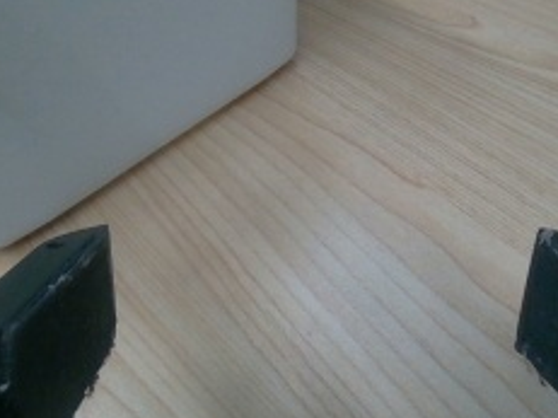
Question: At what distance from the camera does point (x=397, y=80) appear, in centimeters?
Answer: 22.8 centimeters.

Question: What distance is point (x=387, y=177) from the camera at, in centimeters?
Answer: 19.4 centimeters.

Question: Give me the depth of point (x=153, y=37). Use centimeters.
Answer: 17.2 centimeters.

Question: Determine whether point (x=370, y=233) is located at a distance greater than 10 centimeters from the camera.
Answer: Yep.

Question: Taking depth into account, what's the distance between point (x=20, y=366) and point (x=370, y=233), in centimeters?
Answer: 13.2 centimeters.

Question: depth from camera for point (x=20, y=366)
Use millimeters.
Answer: 63 millimeters.

